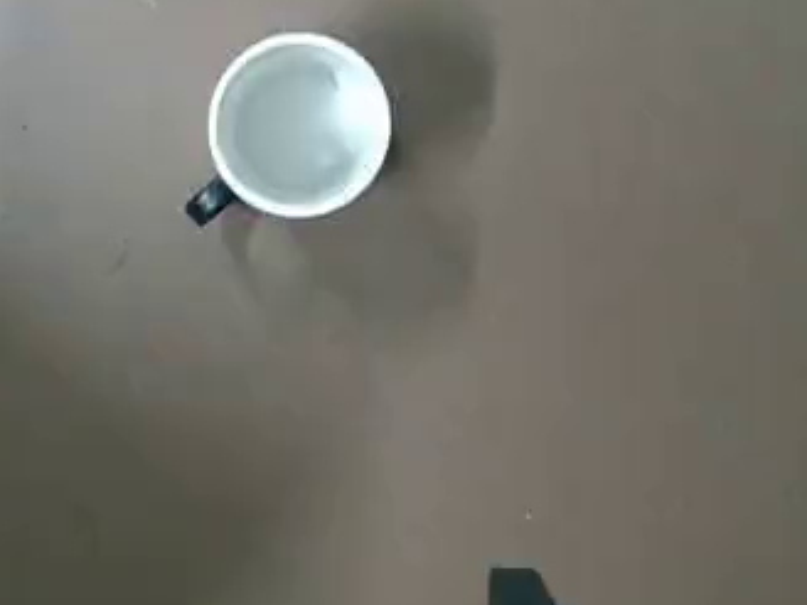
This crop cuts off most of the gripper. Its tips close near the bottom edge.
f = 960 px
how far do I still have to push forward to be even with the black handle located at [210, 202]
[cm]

37.1 cm.

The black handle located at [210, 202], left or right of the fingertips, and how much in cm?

Left: 2.5 cm.

